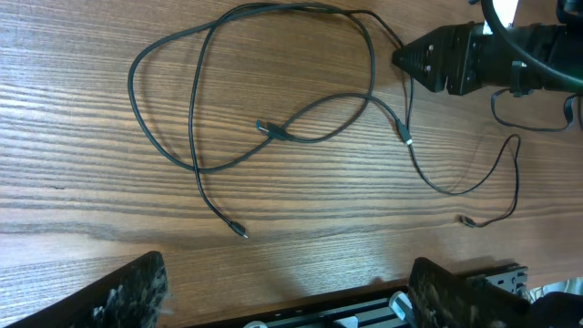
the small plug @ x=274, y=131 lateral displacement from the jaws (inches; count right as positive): -0.8
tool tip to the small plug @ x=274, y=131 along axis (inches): 9.4
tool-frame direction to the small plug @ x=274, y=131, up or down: down
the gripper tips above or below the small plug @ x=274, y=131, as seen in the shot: below
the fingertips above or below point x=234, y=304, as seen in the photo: above
